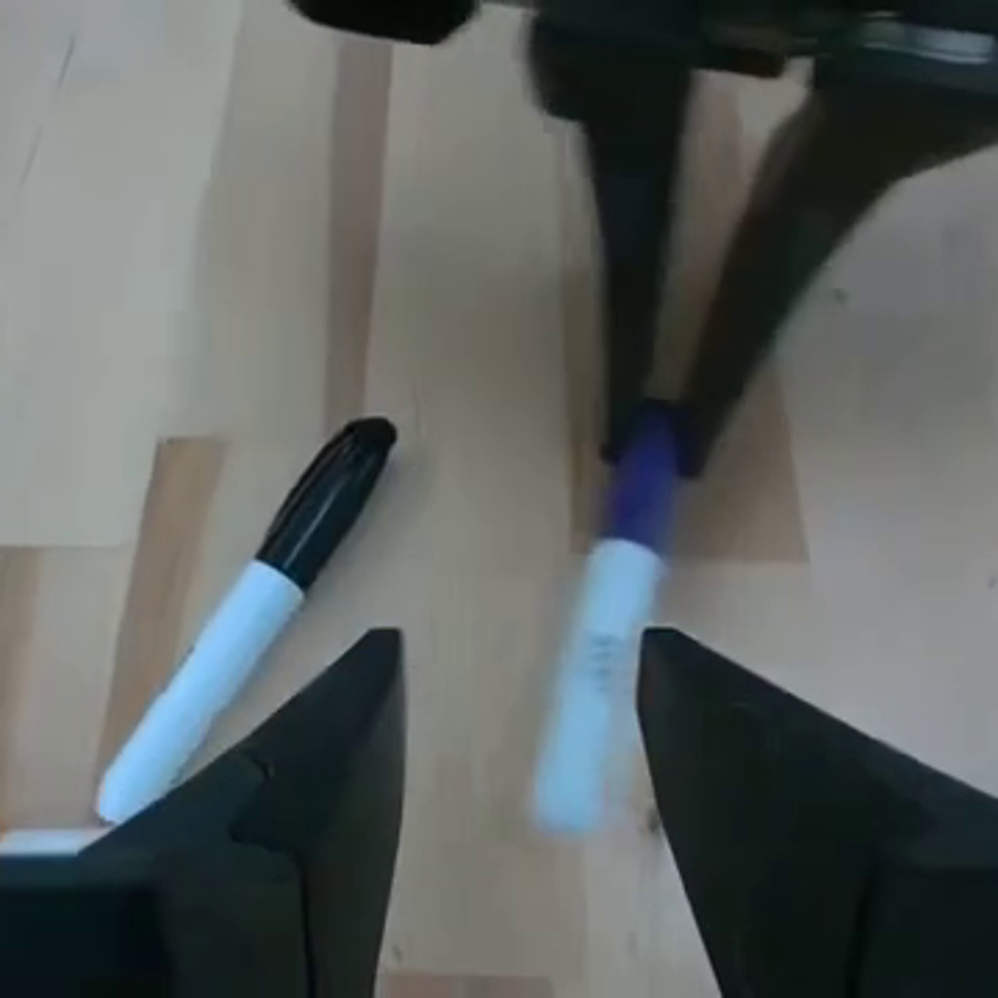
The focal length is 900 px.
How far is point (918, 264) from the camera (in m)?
0.21
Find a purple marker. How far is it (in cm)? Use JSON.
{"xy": [627, 564], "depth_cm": 17.2}
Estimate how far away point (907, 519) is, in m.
0.18
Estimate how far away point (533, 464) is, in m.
0.19
